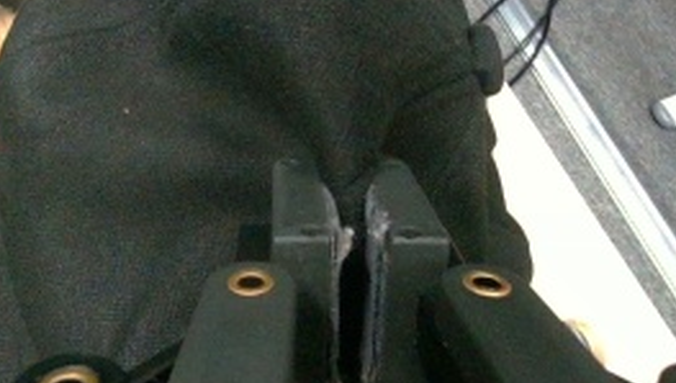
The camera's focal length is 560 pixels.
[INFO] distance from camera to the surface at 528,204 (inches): 19.6
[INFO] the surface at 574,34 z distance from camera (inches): 56.9
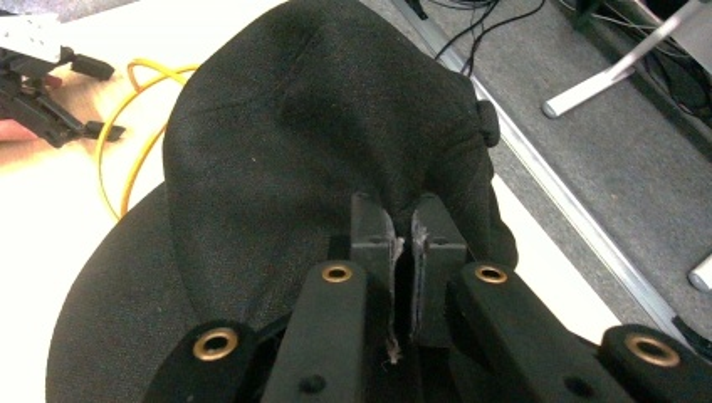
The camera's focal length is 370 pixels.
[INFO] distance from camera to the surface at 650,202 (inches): 51.9
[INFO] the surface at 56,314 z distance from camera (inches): 14.7
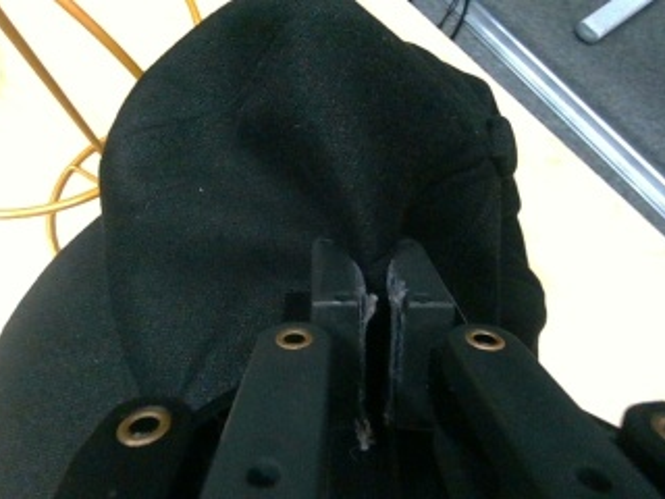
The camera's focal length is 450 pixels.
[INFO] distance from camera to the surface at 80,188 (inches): 14.8
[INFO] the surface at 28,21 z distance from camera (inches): 16.7
